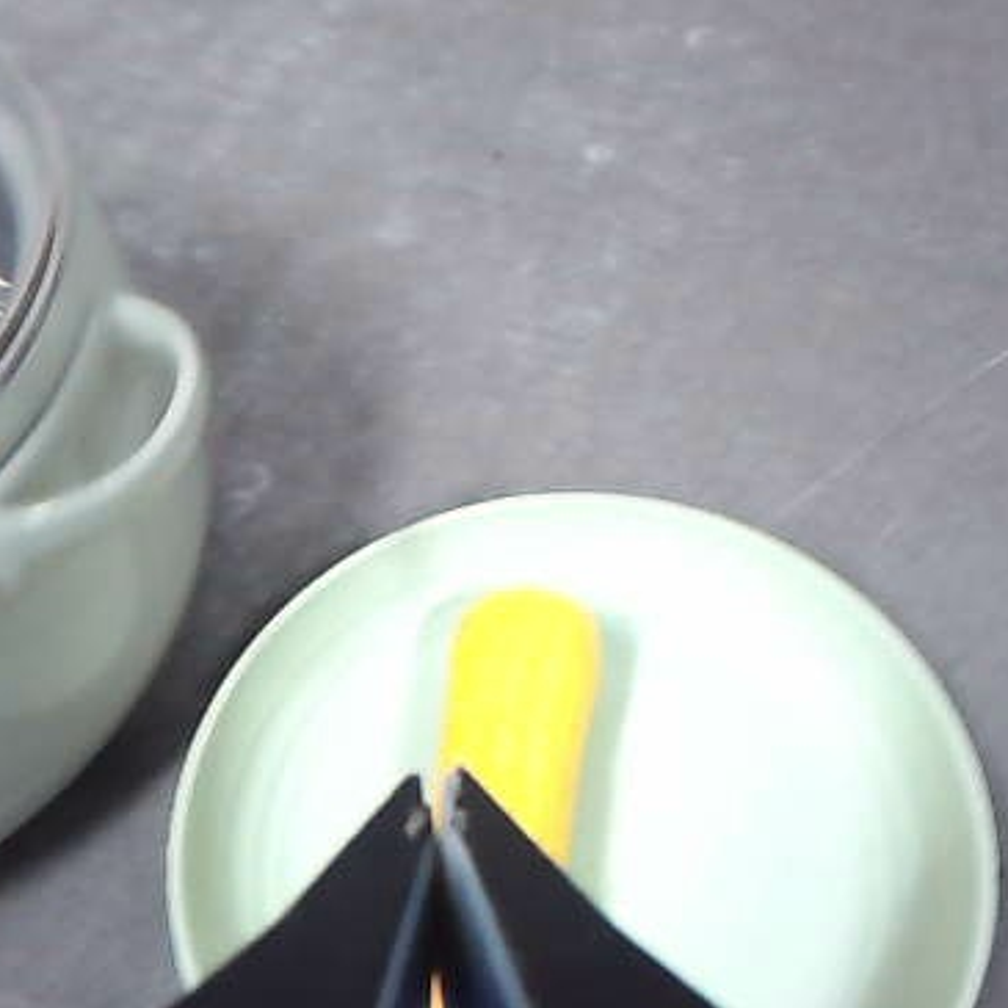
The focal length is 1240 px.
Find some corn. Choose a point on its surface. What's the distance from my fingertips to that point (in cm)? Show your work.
Where the fingertips would meet: at (437, 805), depth ≈ 13.4 cm
Corn: at (515, 708), depth ≈ 31.2 cm
Ahead = object depth - fingertip depth = 31.2 - 13.4 = 17.8 cm
Right of the fingertips ≈ 1.9 cm
Down from the fingertips ≈ 1.0 cm
Total distance = √(ahead² + right² + down²) = √(17.8² + 1.9² + 1.0²) = 17.9 cm
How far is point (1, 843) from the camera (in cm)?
35.0
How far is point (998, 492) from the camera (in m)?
0.38
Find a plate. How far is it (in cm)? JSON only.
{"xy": [777, 793], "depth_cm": 32.7}
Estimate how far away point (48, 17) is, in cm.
60.4
